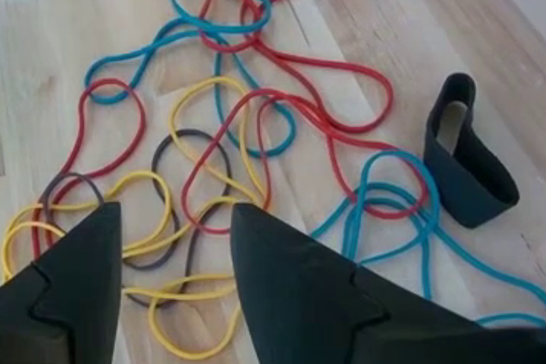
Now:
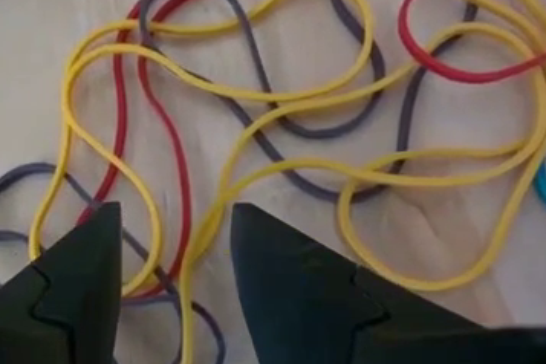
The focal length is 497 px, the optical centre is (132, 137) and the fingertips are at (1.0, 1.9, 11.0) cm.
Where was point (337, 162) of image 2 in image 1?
[146, 289]
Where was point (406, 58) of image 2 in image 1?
[186, 220]
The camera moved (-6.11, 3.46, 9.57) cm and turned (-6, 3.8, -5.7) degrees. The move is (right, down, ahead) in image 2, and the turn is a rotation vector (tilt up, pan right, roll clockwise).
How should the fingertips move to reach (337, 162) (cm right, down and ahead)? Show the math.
Same point in image 1: (146, 289)
Lens distortion: small
Corrected for the turn = (146, 289) rotated by (6, -3.8, 5.7) degrees = (101, 233)
Shift in x = 101 - 337 = -236 px
Pixels from centre = 101 - 132 = -31 px
Depth = (focal length * move right - pixels from centre * move ahead) / shift = (497 * (-6.11) - (-31) * 9.57) / (-236) = (-3036.67 - (-296.67)) / (-236) = -2740 / (-236) = 11.6 cm
Right of the camera = (x - centre x) * depth / focal length = (337 - 132) * 11.6 / 497 = 4.8 cm
Down from the camera = (y - centre y) * depth / focal length = (162 - 137) * 11.6 / 497 = 0.6 cm
Offset = (right, down, depth) - fingertips = (4.8, 0.6, 11.6) - (1.0, 1.9, 11.0) = (3.8, -1.3, 0.6) cm
If I closed now, would that point be between the fingertips? maybe
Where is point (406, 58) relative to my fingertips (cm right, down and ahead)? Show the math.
Same point in image 1: (186, 220)
Lens distortion: small
Corrected for the turn = (186, 220) rotated by (6, -3.8, 5.7) degrees = (147, 170)
Shift in x = 147 - 406 = -259 px
Pixels from centre = 147 - 132 = 15 px
Depth = (focal length * move right - pixels from centre * move ahead) / shift = (497 * (-6.11) - 15 * 9.57) / (-259) = (-3036.67 - 143.55) / (-259) = -3180.22 / (-259) = 12.3 cm
Right of the camera = (x - centre x) * depth / focal length = (406 - 132) * 12.3 / 497 = 6.8 cm
Down from the camera = (y - centre y) * depth / focal length = (58 - 137) * 12.3 / 497 = -2.0 cm
Offset = (right, down, depth) - fingertips = (6.8, -2.0, 12.3) - (1.0, 1.9, 11.0) = (5.8, -3.9, 1.3) cm
If I closed now, would that point be between the fingertips? no
